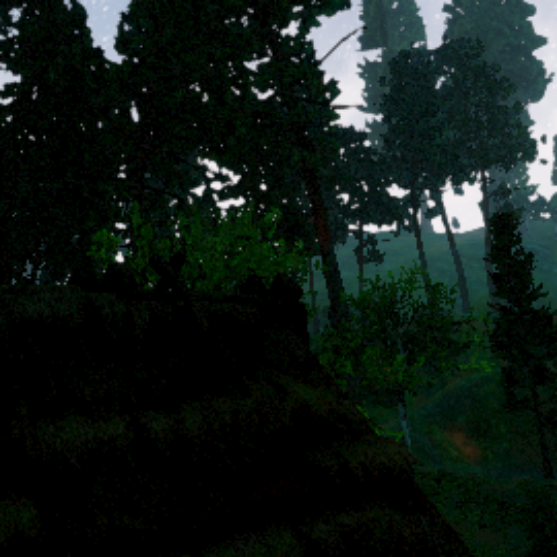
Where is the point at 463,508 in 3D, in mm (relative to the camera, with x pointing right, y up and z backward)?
(7735, -9402, -31383)

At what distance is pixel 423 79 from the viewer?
248ft

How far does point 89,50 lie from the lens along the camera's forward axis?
42.7 metres

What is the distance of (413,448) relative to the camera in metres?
46.2

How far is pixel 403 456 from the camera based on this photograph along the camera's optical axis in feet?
19.4

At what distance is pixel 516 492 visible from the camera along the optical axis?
34.5m

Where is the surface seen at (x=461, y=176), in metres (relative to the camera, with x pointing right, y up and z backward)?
(19.84, 11.72, -73.27)

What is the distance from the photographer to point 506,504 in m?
32.7

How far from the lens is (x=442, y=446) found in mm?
47607

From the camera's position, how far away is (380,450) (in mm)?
5820

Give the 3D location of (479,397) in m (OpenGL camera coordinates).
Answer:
(14.06, -7.81, -50.61)

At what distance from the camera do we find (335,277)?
49957 mm
